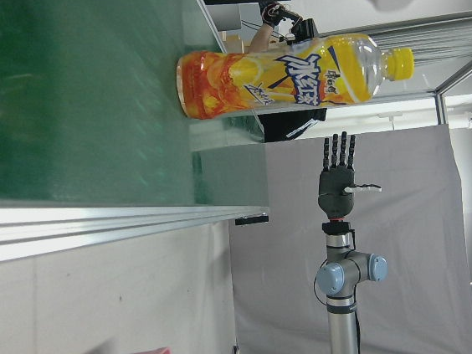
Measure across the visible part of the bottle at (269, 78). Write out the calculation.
Actual size ~ 21.0 cm
Edge pixels: (178, 89), (413, 61)
Size in the image = sqrt((413 - 178)**2 + (89 - 61)**2) = 237 px
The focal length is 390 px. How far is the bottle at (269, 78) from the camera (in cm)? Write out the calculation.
Depth = focal length * actual size / size in the image = 390 * 21.0 / 237 = 34.6 cm
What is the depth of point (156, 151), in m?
0.285
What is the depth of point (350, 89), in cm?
32.4
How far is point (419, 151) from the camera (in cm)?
155.2
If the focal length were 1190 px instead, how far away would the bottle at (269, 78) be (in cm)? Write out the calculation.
Depth = focal length * actual size / size in the image = 1190 * 21.0 / 237 = 105.4 cm
